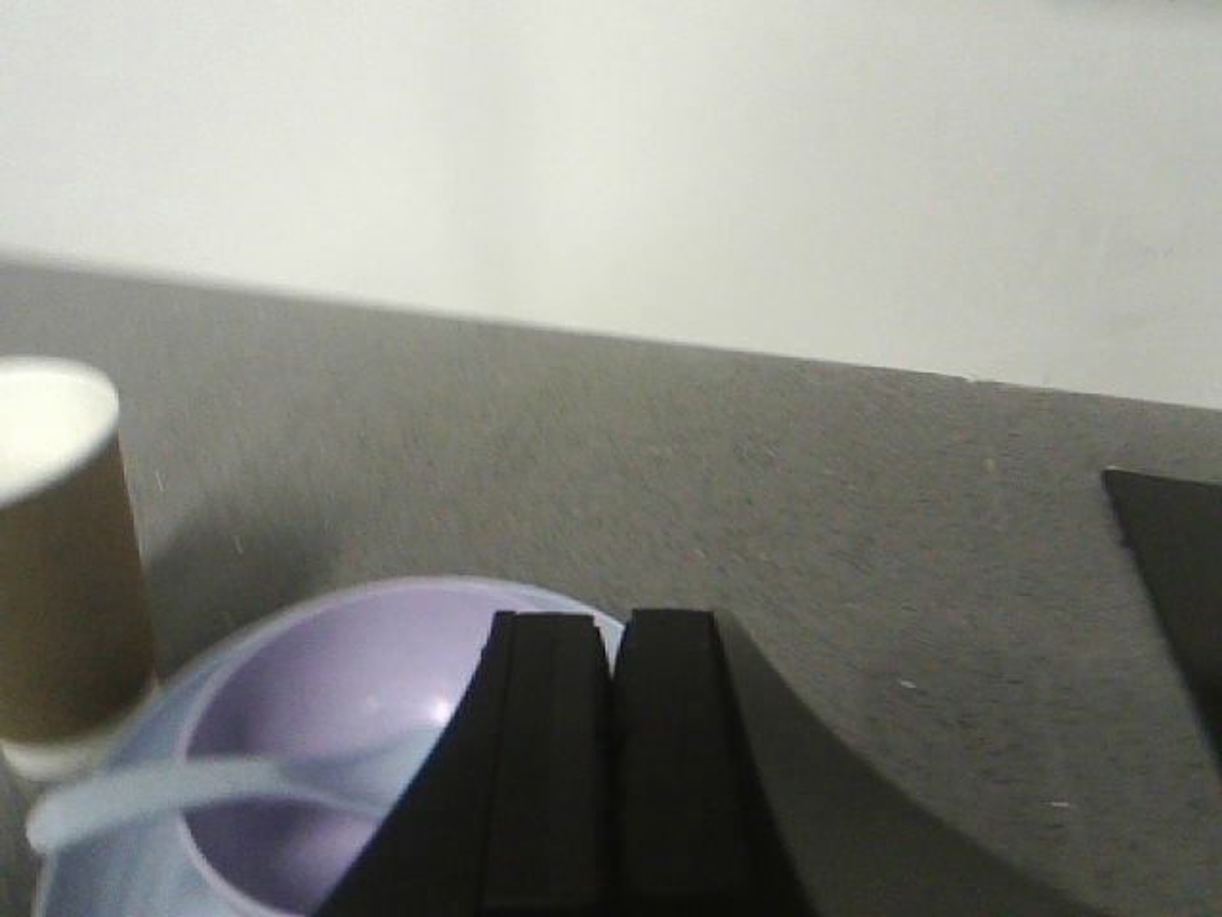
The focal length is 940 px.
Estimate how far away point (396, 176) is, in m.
0.65
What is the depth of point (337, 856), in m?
0.32
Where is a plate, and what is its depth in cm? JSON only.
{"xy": [134, 870], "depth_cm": 30.9}
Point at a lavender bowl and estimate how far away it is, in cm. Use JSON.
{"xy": [354, 667], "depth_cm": 35.2}
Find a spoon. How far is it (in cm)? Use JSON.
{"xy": [358, 782], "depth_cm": 32.8}
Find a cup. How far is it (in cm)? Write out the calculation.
Position in the image: (73, 612)
Edges: (77, 363), (77, 770)
Size in pixels = 770 - 363 = 407 px
Actual size: about 15.4 cm
Depth = focal length * actual size / size in pixels = 940 * 15.4 / 407 = 35.6 cm
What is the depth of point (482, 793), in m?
0.08
